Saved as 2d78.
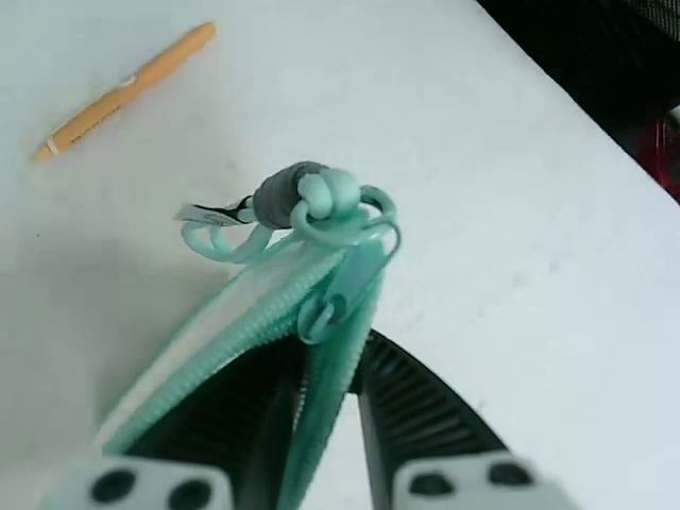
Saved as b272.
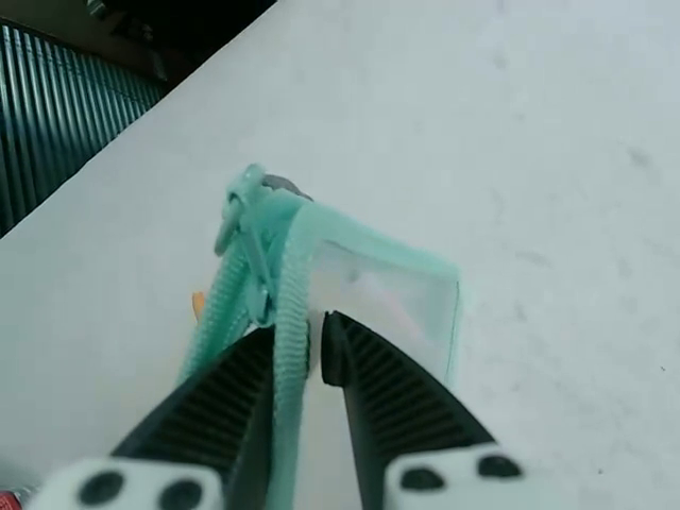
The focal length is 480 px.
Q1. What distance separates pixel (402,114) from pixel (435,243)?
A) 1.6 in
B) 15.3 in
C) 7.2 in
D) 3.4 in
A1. D

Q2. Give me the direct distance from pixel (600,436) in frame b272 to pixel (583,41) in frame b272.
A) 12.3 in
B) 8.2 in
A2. B

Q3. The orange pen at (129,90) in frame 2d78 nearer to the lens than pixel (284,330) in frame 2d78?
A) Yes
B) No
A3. B

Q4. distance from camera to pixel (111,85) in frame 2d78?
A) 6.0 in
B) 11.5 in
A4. B

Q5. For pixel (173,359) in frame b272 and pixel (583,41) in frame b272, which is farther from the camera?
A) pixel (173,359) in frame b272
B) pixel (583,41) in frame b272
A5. A

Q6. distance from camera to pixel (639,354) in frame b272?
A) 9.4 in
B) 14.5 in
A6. A

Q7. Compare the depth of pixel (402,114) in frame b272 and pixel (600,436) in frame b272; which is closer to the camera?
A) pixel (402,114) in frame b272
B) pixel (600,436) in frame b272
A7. B

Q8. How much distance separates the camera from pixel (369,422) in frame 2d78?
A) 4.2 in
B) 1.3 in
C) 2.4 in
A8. A

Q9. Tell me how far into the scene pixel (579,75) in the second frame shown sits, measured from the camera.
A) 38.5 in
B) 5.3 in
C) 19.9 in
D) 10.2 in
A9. D

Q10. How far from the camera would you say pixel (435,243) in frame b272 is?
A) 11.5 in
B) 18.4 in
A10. A

